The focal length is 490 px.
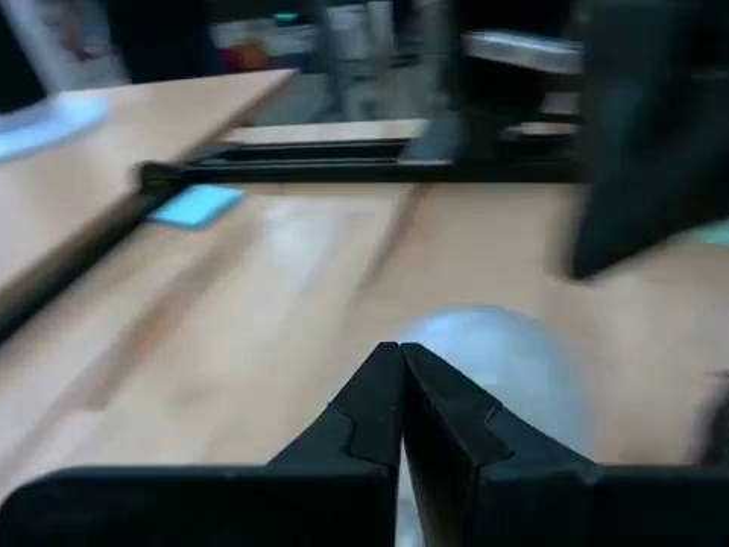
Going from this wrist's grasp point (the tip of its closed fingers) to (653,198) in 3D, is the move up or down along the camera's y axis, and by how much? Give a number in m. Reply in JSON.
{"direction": "up", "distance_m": 0.038}

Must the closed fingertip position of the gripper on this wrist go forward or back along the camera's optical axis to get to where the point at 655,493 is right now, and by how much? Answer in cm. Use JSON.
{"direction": "back", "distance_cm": 7.5}

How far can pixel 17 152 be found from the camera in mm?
820

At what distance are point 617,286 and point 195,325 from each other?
0.320 m

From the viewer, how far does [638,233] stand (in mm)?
124

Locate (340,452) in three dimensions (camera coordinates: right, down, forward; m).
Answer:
(-0.003, 0.022, 0.060)

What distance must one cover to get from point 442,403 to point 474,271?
326 mm

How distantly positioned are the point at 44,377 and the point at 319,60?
2279mm

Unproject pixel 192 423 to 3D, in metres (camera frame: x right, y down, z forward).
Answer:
(-0.110, 0.096, 0.311)

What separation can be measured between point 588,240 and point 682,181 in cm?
2.7

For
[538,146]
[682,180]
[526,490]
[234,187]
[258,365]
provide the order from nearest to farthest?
[526,490]
[682,180]
[258,365]
[538,146]
[234,187]

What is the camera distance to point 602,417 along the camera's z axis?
272mm

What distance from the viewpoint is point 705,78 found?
14.1 cm

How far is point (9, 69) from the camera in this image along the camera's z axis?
32.86 inches

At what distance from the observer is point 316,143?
2.032ft

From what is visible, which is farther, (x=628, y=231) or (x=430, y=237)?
(x=430, y=237)

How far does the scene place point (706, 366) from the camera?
288mm

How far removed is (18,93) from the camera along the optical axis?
856 mm

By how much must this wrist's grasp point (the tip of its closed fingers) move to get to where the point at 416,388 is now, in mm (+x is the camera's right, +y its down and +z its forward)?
(1, 0, -25)

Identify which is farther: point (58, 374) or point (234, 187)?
point (234, 187)

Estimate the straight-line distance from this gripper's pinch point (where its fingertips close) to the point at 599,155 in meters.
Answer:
0.078

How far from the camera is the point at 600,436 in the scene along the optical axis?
263 millimetres

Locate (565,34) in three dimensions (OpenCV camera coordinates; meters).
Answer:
(0.074, -0.088, 0.181)

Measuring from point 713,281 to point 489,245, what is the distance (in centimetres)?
15.8

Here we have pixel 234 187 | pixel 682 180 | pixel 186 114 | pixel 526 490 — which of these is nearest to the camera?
pixel 526 490

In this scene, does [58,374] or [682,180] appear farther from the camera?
[58,374]
